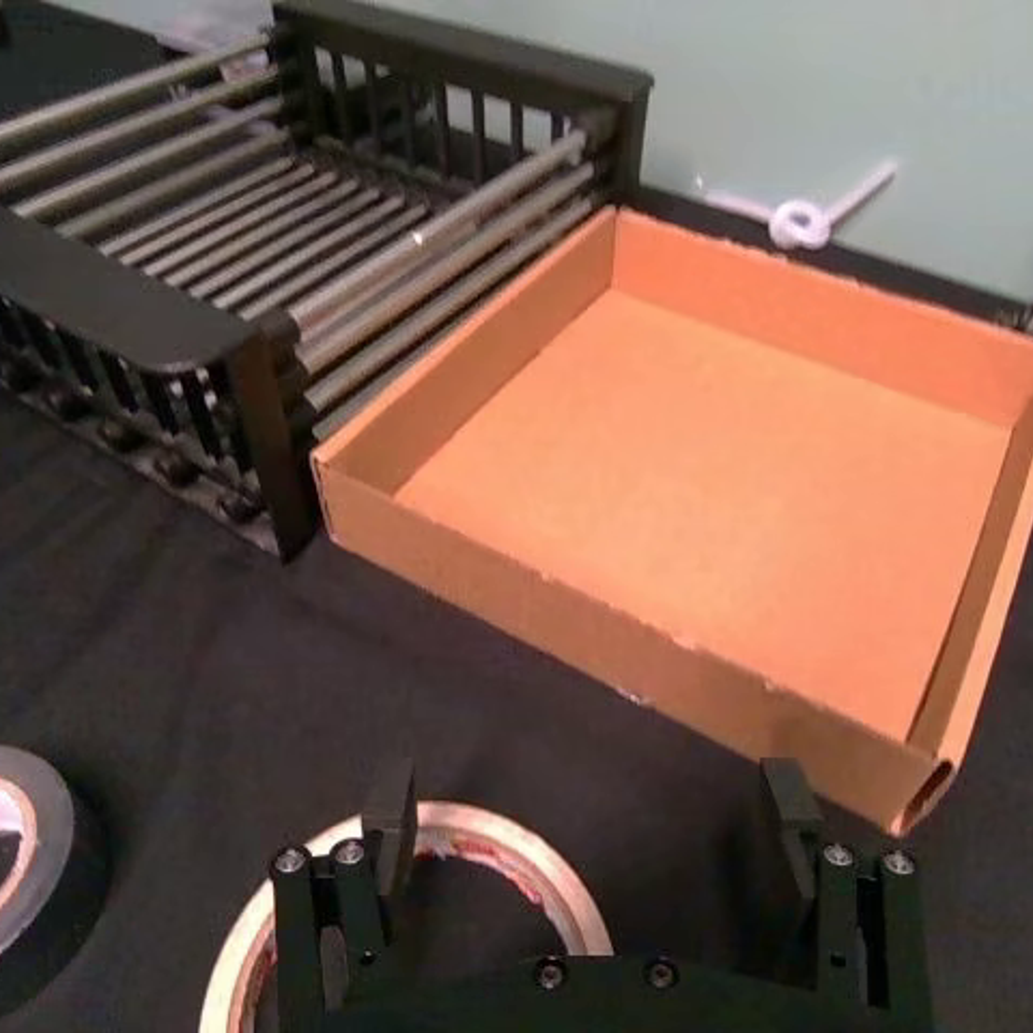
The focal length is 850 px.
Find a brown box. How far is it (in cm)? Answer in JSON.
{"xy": [511, 573], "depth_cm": 24.2}
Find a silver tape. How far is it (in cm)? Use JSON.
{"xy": [24, 799], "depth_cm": 19.9}
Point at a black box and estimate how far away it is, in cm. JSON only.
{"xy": [57, 261], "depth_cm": 24.9}
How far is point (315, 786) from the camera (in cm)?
22.9
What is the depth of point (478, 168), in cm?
41.9
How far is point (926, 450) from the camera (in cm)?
32.8
